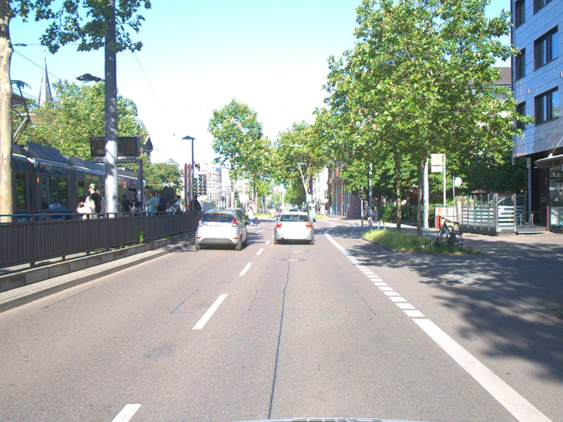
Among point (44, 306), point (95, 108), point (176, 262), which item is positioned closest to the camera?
point (44, 306)

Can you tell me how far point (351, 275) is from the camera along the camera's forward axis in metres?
13.7

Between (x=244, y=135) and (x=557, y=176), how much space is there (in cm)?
3207

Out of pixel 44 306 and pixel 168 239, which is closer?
pixel 44 306

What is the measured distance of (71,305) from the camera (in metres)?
9.47

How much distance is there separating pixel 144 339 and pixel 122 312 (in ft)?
6.77

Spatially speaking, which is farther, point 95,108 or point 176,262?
point 95,108

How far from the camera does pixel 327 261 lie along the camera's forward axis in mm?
17578

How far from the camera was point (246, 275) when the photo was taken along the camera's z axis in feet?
44.3

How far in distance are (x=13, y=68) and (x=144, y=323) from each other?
6.78m

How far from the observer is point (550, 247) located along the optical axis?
19719mm

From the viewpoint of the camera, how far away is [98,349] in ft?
20.9

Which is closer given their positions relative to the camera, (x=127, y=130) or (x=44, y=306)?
(x=44, y=306)

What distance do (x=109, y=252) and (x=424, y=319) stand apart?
9.51 meters

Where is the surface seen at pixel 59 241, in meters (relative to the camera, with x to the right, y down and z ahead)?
(-4.58, 0.61, 12.00)

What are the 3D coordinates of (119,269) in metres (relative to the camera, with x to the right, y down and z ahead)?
(-3.87, 1.33, 13.84)

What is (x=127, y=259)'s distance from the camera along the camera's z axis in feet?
52.8

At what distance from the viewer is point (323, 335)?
23.3ft

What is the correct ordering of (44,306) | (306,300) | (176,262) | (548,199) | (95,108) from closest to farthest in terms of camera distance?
(44,306)
(306,300)
(176,262)
(548,199)
(95,108)

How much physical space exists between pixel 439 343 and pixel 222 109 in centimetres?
5136

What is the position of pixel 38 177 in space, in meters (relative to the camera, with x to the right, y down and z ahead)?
(-8.12, -1.07, 19.37)

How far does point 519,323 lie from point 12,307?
7.41 metres

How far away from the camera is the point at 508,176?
55.7m
